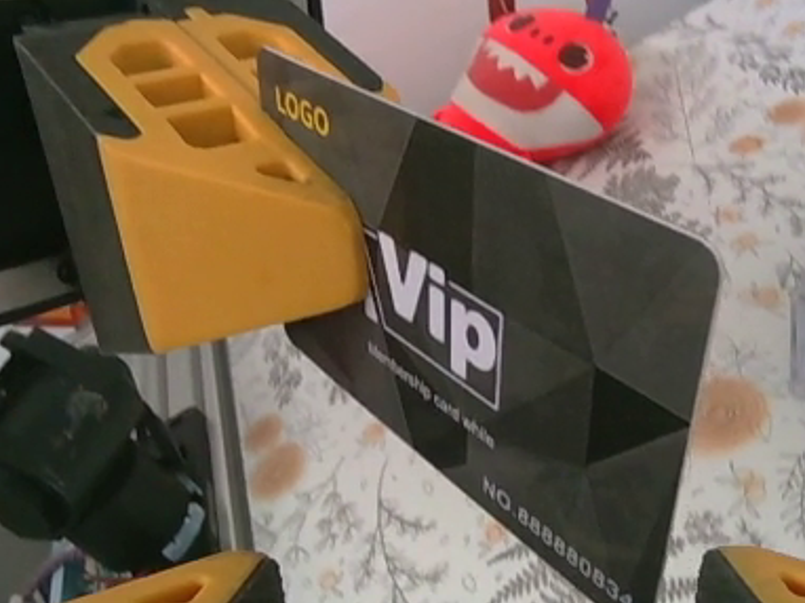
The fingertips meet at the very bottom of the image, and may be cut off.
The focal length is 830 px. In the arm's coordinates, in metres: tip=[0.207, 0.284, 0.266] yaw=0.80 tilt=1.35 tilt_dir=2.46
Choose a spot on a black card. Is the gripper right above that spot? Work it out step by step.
Black card: at (485, 357)
Going straight down, the gripper lands: below the picture
Gap right in the picture ~ 0.004 m
Gap up in the picture ~ 0.026 m
Picture right, in the arm's axes = (cos(yaw), sin(yaw)) = (cos(0.80), sin(0.80)) = (0.697, 0.717)
Picture up, in the arm's axes = (-sin(yaw), cos(yaw)) = (-0.717, 0.697)
Move = gap right * picture right + gap up * picture up = 0.004 * (0.697, 0.717) + 0.026 * (-0.717, 0.697) = (-0.016, 0.021) m
Target = tip + move = (0.207, 0.284) + (-0.016, 0.021) = (0.191, 0.305) m
Length of the move = sqrt((-0.016)**2 + 0.021**2) = 0.026 m
Lined up (within 0.02 m)? 0.026 >= 0.02, so no
